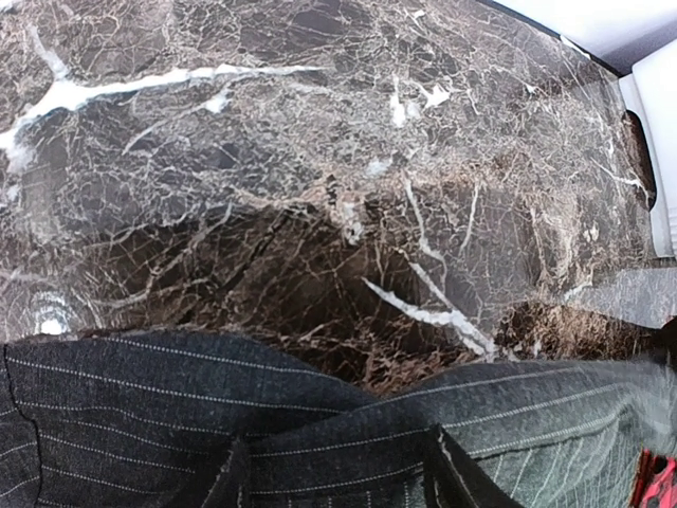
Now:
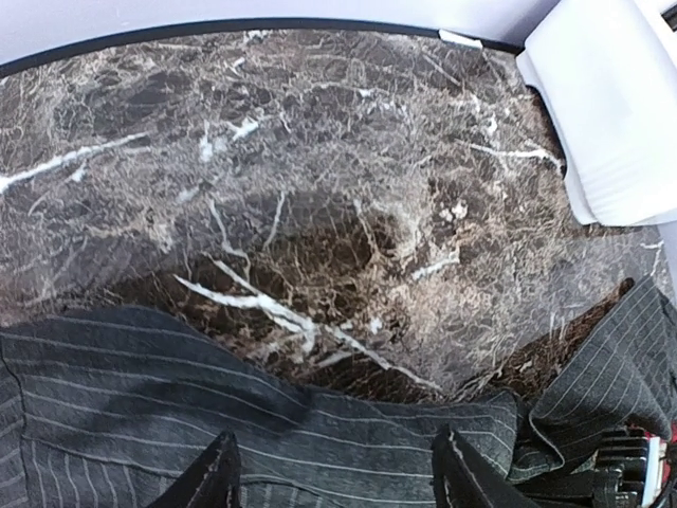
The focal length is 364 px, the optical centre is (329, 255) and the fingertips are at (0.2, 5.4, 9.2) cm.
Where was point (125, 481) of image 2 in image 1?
out of view
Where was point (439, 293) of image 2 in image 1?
[578, 316]
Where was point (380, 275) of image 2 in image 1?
[545, 294]
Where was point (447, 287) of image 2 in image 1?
[583, 310]
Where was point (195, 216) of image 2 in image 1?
[389, 198]
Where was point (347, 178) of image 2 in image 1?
[525, 182]
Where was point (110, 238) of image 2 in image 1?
[271, 211]
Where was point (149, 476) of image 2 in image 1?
out of view
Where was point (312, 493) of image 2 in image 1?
out of view
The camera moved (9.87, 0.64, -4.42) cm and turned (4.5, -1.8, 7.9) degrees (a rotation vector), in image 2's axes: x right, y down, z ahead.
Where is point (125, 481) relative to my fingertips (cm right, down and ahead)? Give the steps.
In image 1: out of view, so can't triangulate
Estimated depth ≈ 11.9 cm
Right of the camera ≈ -8.8 cm
Down from the camera ≈ 9.8 cm
From the fingertips = (right, down, depth) - fingertips = (-8.8, 9.8, 11.9) - (0.2, 5.4, 9.2) = (-9.0, 4.4, 2.7) cm
Between the fingers? no
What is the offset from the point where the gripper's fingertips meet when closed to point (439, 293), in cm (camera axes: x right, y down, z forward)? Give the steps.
In image 1: (578, 316)
Lens distortion: too large to triangulate
Estimated depth ≈ 22.9 cm
Right of the camera ≈ 7.2 cm
Down from the camera ≈ 2.5 cm
From the fingertips = (right, down, depth) - fingertips = (7.2, 2.5, 22.9) - (0.2, 5.4, 9.2) = (7.0, -2.9, 13.7) cm
Between the fingers? no
